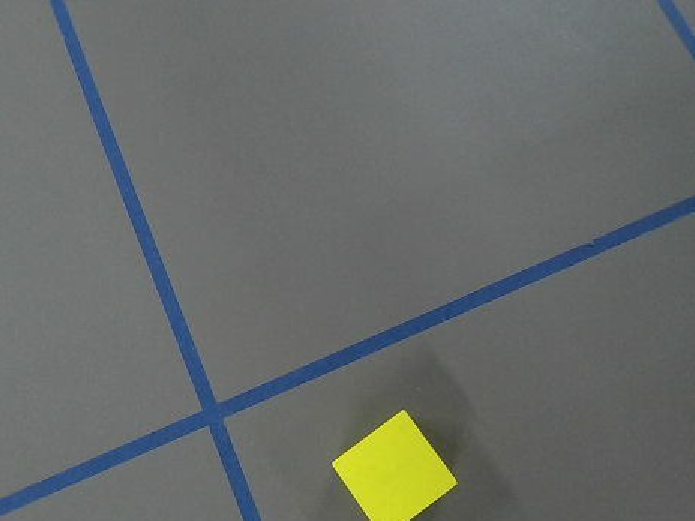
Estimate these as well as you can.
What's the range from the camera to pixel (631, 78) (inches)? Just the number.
19.4
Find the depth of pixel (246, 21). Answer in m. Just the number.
0.510
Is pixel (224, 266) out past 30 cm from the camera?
Yes
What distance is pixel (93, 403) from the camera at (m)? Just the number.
0.439
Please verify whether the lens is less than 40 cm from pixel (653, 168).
No
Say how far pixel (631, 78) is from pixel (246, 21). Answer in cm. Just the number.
27.5
